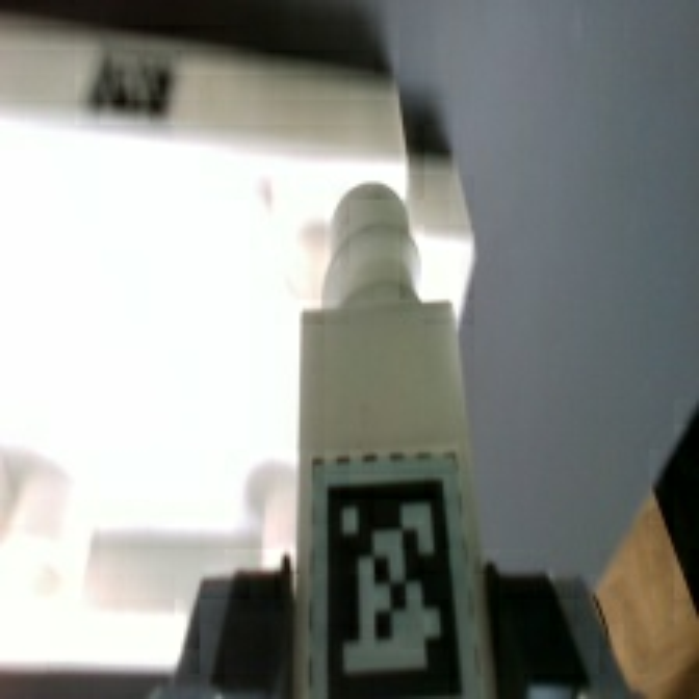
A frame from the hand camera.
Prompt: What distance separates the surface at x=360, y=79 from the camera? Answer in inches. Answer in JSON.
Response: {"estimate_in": 7.1}

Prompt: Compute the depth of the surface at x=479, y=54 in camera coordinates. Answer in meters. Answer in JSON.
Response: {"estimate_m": 0.177}

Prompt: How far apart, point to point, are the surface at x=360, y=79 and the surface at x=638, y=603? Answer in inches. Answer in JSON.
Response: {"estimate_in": 79.5}

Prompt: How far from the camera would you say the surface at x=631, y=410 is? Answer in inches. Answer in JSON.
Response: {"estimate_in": 10.5}

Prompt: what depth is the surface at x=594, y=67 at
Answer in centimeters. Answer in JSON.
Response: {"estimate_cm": 18.2}

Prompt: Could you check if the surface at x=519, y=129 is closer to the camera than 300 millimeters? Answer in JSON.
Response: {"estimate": true}

